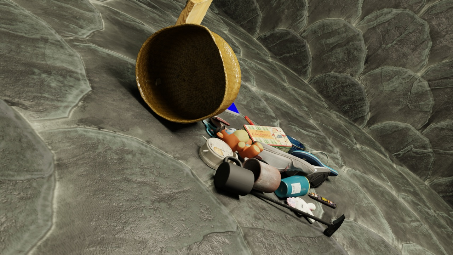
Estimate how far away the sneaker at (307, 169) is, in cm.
130.4
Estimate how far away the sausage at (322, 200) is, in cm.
125.3
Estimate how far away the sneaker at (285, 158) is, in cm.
116.2
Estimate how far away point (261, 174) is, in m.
0.979
